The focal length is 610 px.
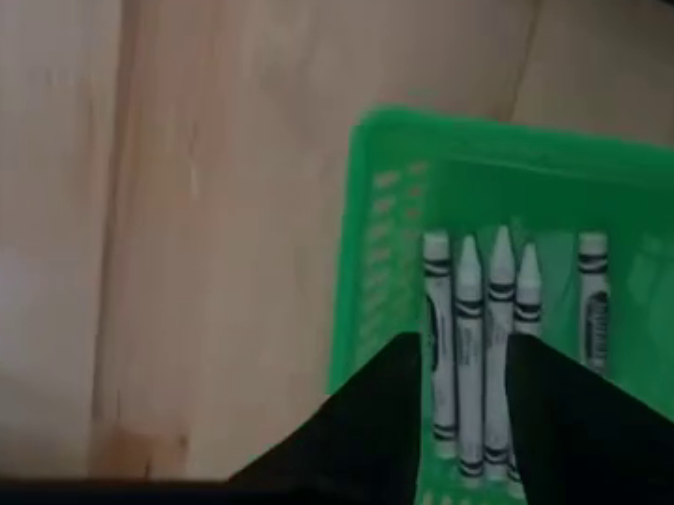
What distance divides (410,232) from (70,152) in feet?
0.443

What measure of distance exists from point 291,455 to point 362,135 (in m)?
0.090

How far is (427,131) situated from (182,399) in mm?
166

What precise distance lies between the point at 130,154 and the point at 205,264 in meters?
0.048

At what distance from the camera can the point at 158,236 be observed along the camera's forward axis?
0.778 ft

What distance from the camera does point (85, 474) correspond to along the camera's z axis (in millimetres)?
281

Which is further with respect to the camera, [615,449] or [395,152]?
[395,152]

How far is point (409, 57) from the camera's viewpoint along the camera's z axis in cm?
19.2

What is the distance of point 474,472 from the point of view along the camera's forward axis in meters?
0.212

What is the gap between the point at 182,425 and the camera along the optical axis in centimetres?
25.7

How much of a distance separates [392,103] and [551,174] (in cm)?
5.6

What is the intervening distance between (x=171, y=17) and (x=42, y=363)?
15.4cm

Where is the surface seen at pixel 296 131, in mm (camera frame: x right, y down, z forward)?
(-13, -41, 210)

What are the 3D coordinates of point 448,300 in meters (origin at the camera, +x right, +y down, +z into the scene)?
(0.037, 0.016, 0.199)

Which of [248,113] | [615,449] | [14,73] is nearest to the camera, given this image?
[615,449]

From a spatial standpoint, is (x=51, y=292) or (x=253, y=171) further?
(x=51, y=292)

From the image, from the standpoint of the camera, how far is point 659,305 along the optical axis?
18.5cm

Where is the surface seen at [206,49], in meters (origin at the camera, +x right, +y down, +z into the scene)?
(-0.043, -0.069, 0.212)

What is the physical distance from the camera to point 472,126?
136mm

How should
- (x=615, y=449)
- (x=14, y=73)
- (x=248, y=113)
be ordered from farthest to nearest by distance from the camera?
(x=14, y=73)
(x=248, y=113)
(x=615, y=449)

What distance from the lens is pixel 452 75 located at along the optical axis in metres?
0.189

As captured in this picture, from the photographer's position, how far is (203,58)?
0.701ft
